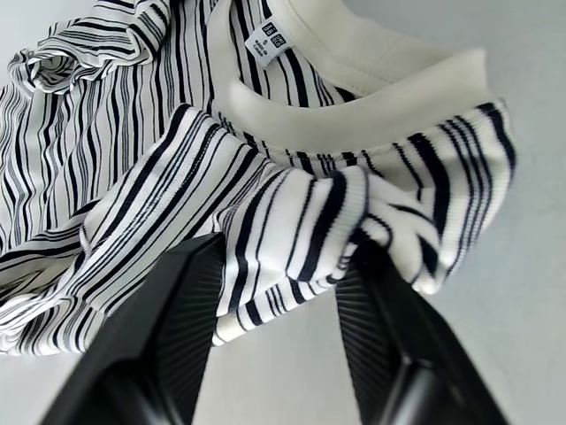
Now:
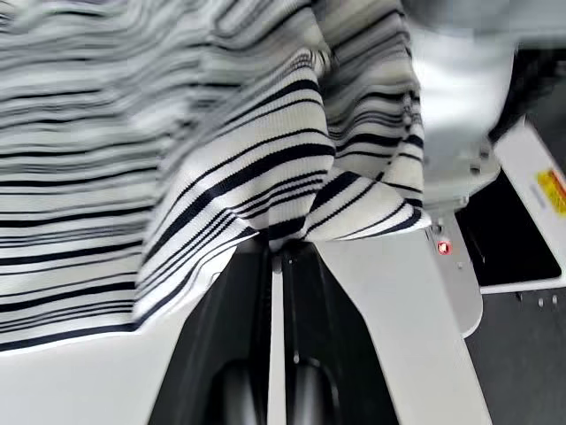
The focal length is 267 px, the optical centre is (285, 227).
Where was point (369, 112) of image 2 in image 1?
moved
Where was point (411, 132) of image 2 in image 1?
moved
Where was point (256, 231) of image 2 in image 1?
moved
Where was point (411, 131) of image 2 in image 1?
moved
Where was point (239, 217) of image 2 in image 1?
moved
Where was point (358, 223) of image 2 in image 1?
moved
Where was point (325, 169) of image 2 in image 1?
moved
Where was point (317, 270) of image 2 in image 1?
on the gripper
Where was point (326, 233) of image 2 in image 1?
moved
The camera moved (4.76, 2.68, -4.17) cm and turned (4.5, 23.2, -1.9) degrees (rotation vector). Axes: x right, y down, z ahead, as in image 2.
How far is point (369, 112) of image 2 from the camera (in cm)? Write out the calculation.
In image 1: it moved, so can't triangulate
Depth ≈ 11.6 cm
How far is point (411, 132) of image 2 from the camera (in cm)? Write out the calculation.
In image 1: it moved, so can't triangulate
Depth ≈ 10.9 cm
